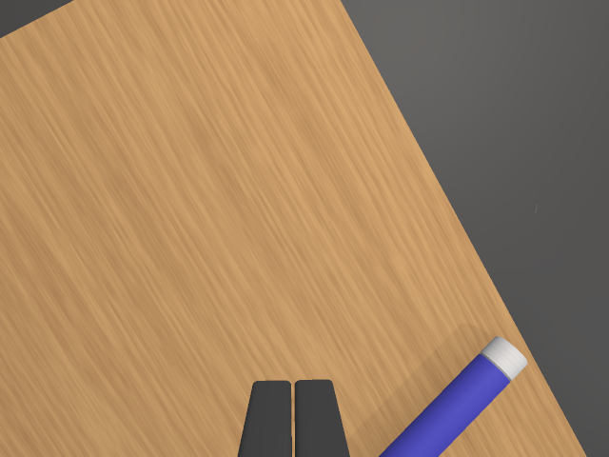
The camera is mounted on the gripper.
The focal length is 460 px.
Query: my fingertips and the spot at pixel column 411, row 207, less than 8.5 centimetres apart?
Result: no
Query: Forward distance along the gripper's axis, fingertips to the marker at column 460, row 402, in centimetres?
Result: Something like 7.5 centimetres.
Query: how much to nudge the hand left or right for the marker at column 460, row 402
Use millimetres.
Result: Maybe 79 millimetres right.
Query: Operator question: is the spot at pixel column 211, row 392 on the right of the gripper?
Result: no
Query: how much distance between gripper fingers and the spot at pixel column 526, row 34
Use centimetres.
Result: 21.8 centimetres, roughly.
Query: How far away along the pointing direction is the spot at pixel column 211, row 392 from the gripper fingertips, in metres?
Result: About 0.084 metres, forward only.
